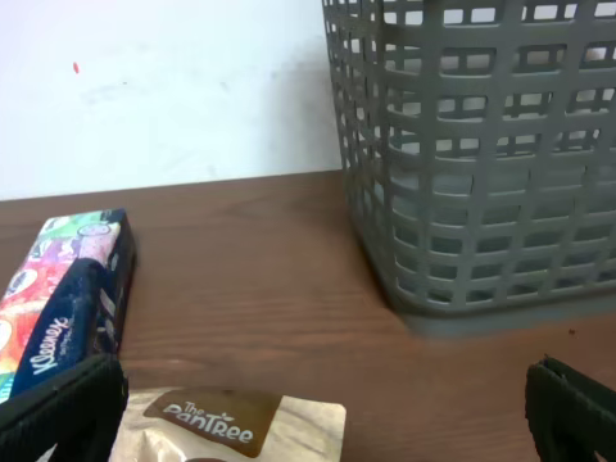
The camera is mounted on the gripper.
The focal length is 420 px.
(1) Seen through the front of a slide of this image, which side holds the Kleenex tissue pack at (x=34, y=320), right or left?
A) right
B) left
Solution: B
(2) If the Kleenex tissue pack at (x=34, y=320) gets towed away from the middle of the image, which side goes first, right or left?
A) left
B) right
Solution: A
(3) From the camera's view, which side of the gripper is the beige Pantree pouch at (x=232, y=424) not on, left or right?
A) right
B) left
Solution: A
